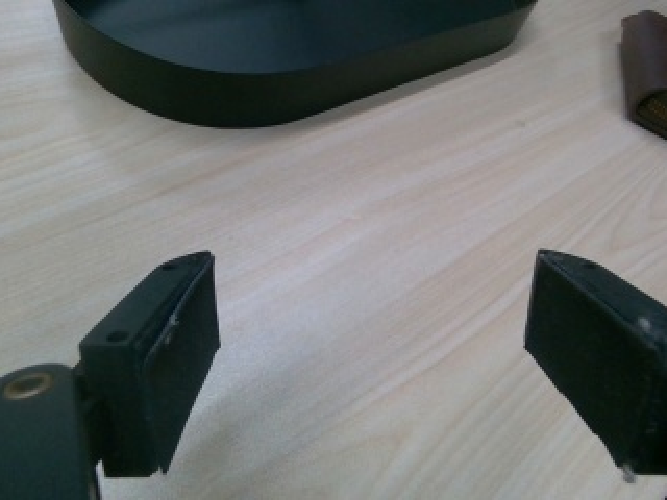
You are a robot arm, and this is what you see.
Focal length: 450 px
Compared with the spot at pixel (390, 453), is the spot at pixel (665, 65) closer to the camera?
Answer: no
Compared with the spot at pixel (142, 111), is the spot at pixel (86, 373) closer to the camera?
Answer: yes
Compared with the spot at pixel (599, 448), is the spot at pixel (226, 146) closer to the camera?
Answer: no
